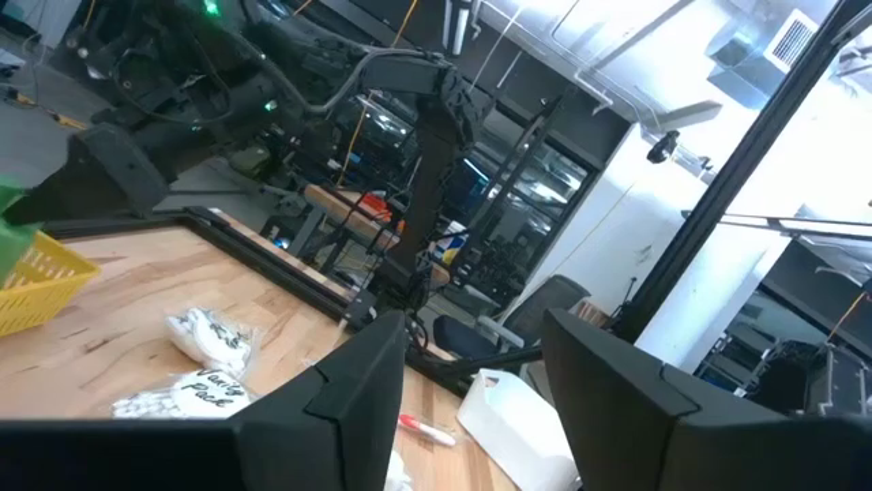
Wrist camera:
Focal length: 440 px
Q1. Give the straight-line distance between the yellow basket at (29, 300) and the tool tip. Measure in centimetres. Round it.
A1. 38 centimetres

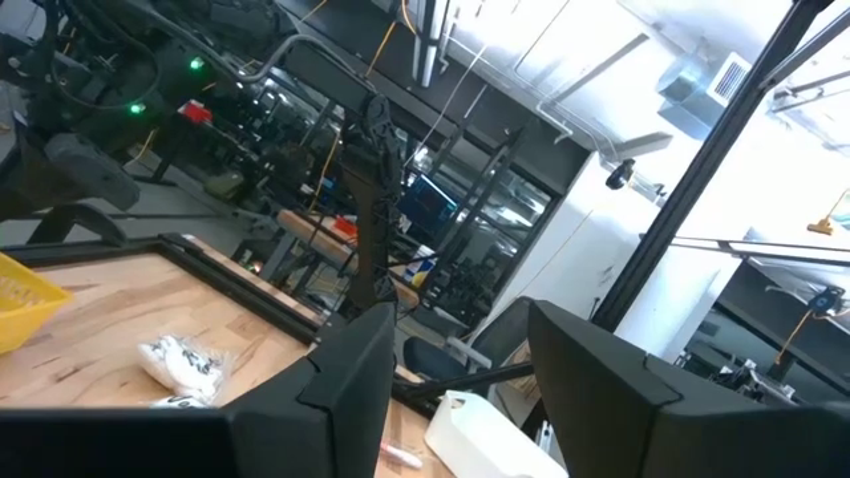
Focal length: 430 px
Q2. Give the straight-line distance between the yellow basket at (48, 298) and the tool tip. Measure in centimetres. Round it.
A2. 43 centimetres

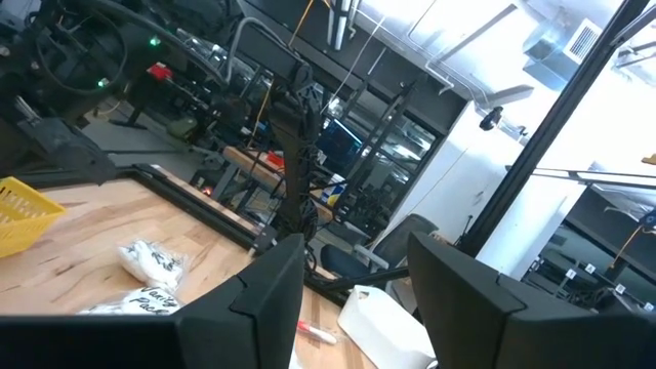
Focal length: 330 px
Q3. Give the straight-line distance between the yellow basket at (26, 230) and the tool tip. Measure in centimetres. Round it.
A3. 38 centimetres

